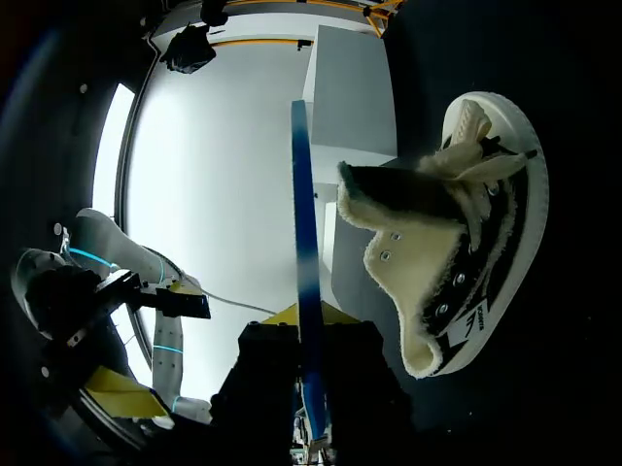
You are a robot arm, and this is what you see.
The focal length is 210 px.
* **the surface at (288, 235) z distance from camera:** 1569 mm.
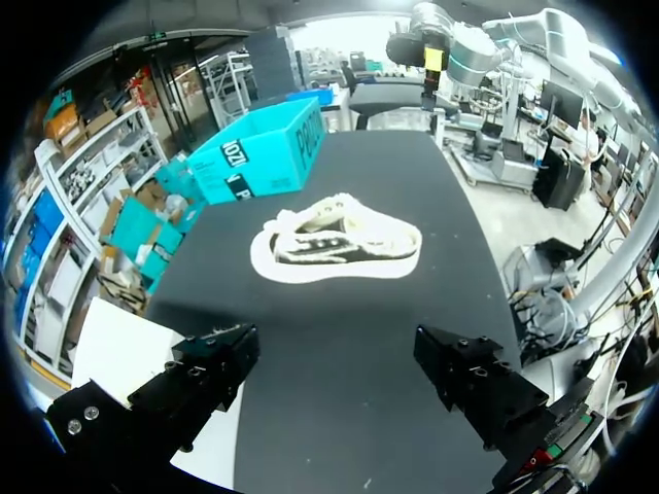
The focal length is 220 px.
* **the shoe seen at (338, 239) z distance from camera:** 250 mm.
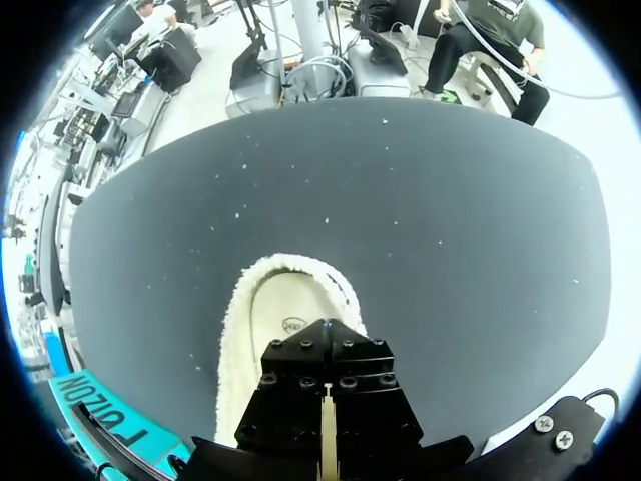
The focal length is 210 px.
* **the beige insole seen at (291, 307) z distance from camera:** 114 mm.
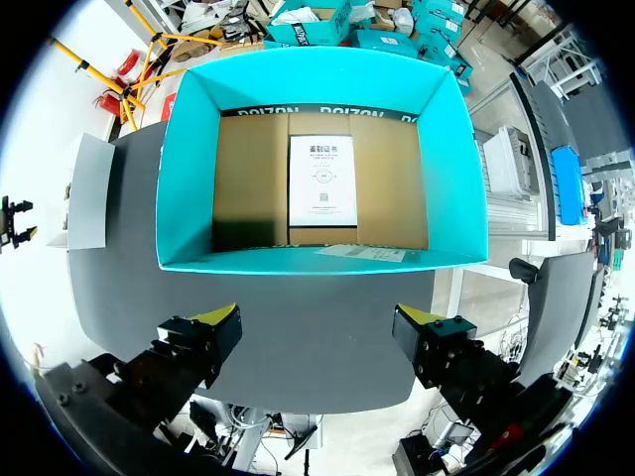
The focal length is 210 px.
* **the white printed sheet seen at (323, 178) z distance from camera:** 348 mm.
